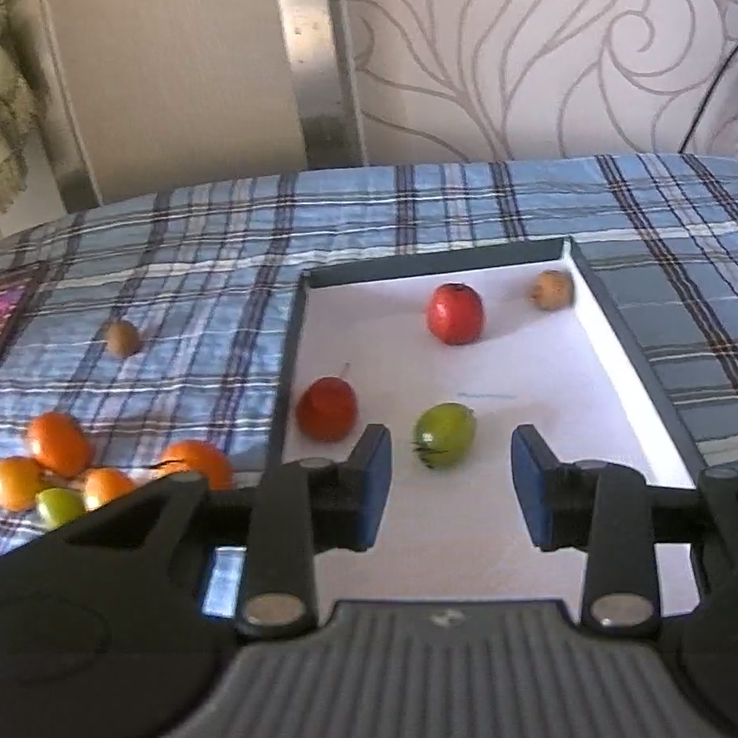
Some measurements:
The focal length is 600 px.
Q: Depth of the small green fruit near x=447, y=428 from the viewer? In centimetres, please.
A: About 26.2 centimetres.
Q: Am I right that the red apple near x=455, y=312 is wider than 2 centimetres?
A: Yes.
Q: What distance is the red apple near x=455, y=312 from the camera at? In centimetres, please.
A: About 33.6 centimetres.
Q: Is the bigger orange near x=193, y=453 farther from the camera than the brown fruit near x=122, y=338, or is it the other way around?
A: The brown fruit.
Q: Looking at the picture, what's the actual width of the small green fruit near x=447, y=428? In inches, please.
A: About 1.1 inches.
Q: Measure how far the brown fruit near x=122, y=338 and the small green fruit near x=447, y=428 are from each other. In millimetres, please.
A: About 246 millimetres.
